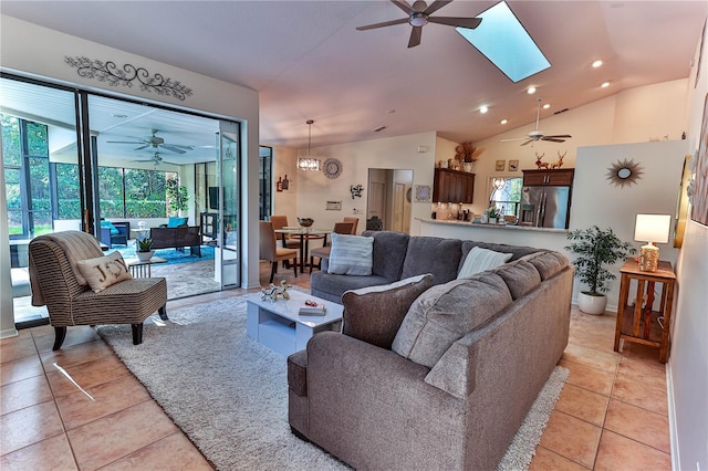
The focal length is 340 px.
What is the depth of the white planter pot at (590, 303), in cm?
422.3
